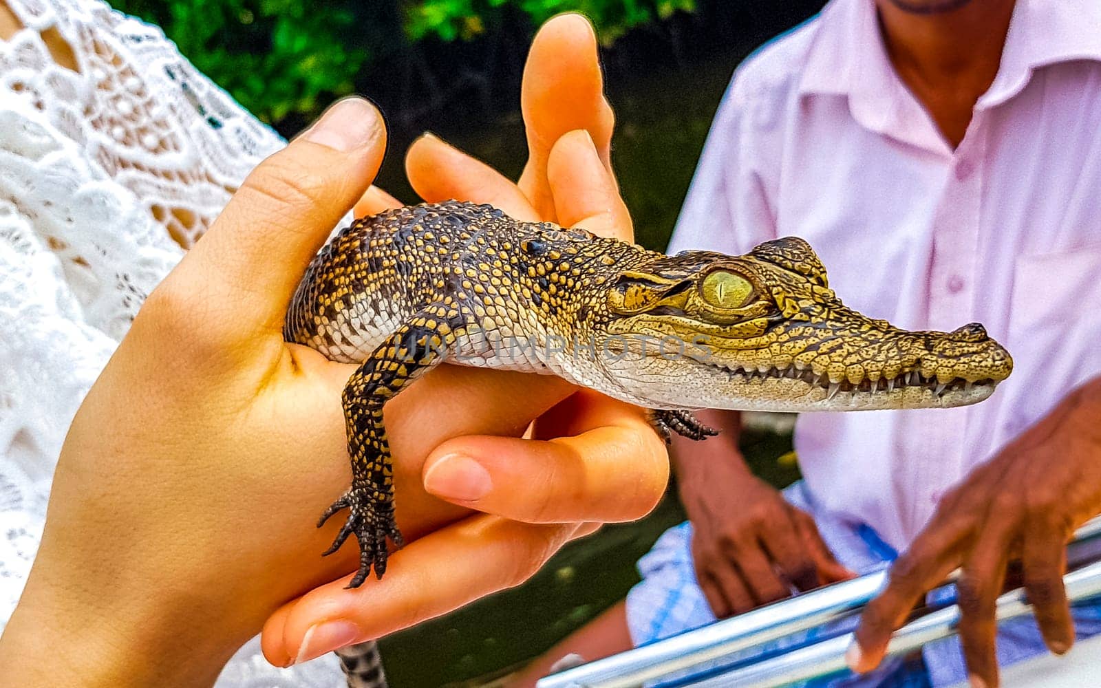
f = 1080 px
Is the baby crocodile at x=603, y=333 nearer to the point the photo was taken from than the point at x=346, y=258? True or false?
True.

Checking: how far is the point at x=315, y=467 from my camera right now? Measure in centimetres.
20.9

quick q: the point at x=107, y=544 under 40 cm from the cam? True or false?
True.

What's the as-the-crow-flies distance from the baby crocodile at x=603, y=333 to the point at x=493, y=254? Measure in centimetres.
3.5

